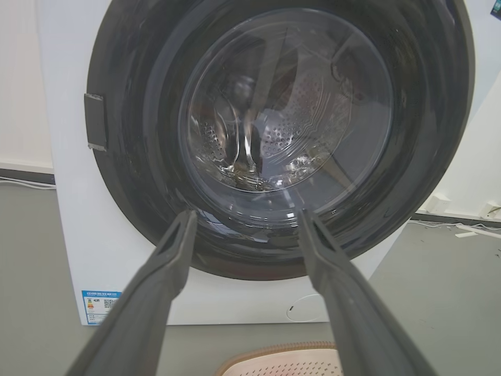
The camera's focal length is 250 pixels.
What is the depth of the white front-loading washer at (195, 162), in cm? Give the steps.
Real span ~ 54.0 cm
Opposite edges: (53, 162), (449, 162)
Span in pixels = 449 - 53 = 396 px
Depth = focal length * real span / span in pixels = 250 * 54.0 / 396 = 34.1 cm
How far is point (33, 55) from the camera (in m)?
0.77
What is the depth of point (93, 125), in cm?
26.7
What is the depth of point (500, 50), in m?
0.34
